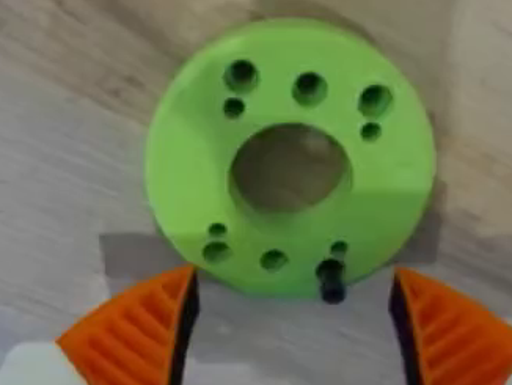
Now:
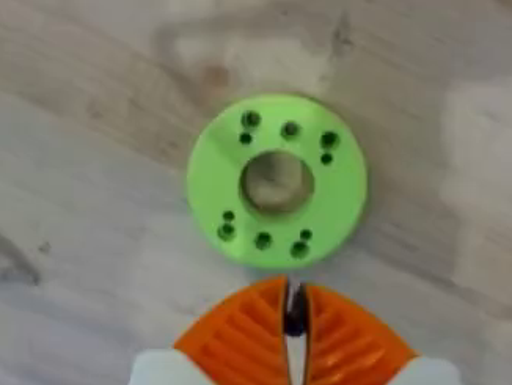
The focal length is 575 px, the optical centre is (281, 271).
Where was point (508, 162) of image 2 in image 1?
out of view
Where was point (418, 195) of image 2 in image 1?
out of view
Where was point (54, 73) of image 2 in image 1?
out of view
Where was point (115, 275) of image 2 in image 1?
[49, 278]
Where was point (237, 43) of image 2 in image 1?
out of view
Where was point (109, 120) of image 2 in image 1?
[20, 36]
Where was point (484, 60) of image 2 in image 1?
out of view
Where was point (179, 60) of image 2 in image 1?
out of view
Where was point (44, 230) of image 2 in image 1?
out of view
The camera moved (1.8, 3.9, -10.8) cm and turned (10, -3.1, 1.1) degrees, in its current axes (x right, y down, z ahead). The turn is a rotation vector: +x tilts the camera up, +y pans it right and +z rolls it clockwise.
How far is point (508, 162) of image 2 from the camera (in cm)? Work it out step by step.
Match in image 1: out of view, so can't triangulate
Depth ~ 29.6 cm
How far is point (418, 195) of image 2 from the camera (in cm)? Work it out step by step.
Match in image 1: out of view, so can't triangulate
Depth ~ 30.3 cm
